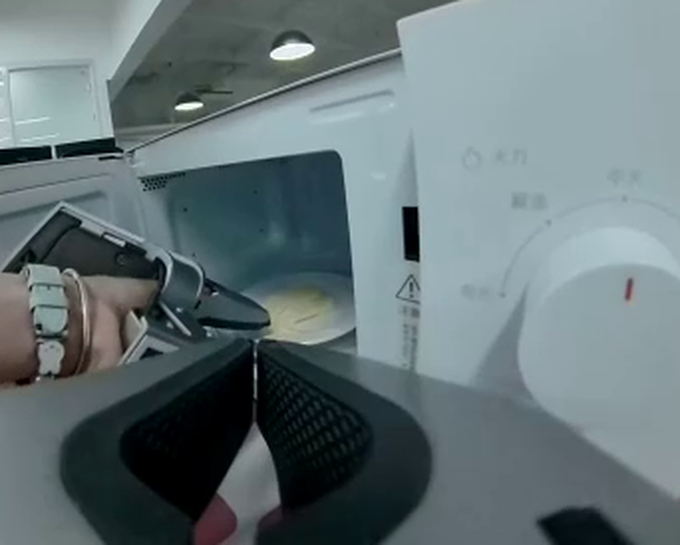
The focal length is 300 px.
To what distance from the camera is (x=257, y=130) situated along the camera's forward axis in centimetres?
14.5

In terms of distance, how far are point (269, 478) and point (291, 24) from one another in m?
4.949

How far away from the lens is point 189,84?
4.036 meters

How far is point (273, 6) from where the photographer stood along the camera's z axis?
2.892 metres

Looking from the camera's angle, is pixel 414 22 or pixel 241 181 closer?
pixel 414 22

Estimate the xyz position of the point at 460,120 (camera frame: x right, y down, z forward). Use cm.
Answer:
(3.1, -3.5, 6.7)

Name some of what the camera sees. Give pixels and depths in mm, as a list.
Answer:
- plate [307,307]: 316 mm

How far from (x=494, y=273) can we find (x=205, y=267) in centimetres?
38.4

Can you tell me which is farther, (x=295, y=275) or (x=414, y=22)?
(x=295, y=275)

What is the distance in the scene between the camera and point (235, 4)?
2.590 meters

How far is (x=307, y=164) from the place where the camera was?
449 millimetres

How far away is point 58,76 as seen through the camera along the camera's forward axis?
1694 millimetres

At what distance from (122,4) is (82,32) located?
0.693 metres

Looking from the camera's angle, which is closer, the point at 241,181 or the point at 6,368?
the point at 6,368

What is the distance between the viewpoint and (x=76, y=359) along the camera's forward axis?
10.3 cm

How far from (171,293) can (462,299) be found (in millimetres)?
142

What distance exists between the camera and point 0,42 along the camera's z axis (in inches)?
43.63

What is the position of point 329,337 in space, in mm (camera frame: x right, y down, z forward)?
(-9, 57, 271)
